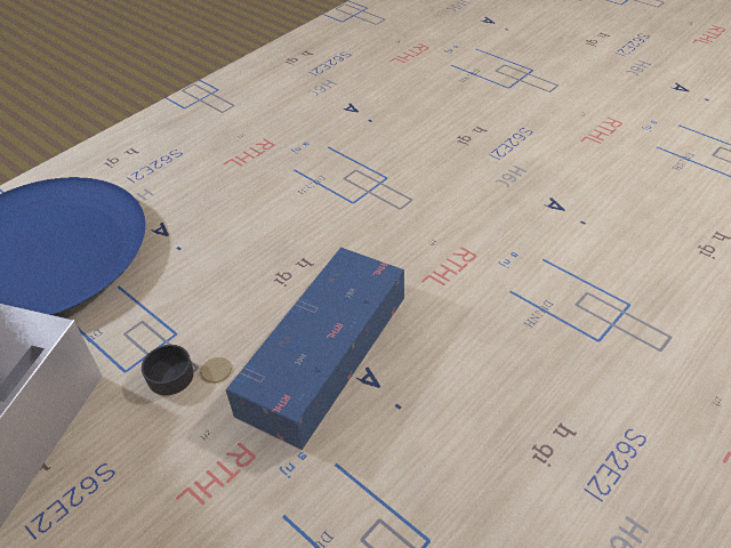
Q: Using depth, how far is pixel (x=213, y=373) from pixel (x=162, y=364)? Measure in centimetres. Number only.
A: 4.3
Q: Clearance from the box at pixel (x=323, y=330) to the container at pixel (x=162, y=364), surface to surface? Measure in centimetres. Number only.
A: 5.0
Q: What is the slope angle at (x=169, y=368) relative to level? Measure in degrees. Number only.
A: 0
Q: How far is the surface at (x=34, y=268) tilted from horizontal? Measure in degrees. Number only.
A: 0
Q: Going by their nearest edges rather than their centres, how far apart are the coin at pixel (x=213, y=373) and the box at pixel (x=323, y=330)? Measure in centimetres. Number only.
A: 2.7
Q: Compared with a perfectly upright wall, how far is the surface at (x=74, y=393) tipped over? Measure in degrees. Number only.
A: 0
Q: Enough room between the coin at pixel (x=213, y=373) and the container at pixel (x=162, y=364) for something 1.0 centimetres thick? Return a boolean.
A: False
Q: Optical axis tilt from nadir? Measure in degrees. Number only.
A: 44
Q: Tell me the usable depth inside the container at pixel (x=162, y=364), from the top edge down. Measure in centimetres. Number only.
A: 1.3
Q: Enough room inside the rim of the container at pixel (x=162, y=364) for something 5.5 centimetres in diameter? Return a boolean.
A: False
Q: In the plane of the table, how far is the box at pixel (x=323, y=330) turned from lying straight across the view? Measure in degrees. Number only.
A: 61
